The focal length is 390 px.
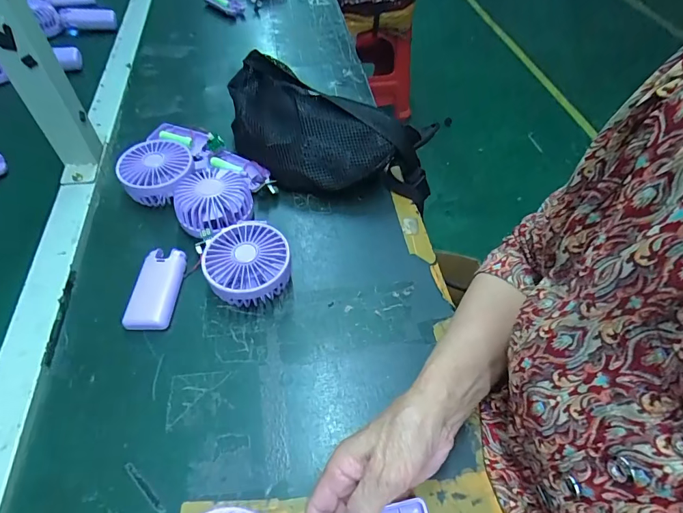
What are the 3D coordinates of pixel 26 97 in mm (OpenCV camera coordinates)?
(-355, -179, 444)

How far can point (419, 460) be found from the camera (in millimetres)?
260

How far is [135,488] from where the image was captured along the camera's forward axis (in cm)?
31.0

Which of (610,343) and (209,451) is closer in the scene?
(610,343)

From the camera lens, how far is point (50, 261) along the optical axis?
42.9 cm

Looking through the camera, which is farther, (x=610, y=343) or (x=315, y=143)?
(x=315, y=143)

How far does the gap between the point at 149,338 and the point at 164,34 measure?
25.15 inches

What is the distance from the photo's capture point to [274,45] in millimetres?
767

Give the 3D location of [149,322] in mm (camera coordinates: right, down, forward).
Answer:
(-188, 65, 385)

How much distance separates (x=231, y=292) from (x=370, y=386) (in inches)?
6.21

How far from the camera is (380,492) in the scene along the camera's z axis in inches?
9.84

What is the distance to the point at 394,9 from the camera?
1.528 m

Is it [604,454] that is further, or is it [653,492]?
[604,454]

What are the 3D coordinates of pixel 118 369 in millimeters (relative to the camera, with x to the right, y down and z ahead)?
(-208, 105, 367)

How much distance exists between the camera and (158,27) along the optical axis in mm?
745

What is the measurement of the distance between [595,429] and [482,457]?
0.126 metres

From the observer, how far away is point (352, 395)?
0.358 meters

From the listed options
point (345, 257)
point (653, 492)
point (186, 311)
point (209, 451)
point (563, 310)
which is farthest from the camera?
point (345, 257)

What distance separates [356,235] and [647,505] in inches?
13.47

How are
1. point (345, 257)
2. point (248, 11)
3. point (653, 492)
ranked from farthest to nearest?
1. point (248, 11)
2. point (345, 257)
3. point (653, 492)

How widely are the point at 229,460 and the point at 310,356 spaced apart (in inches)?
4.31

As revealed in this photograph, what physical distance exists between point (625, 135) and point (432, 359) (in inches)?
7.73

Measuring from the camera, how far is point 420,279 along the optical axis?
0.437 metres
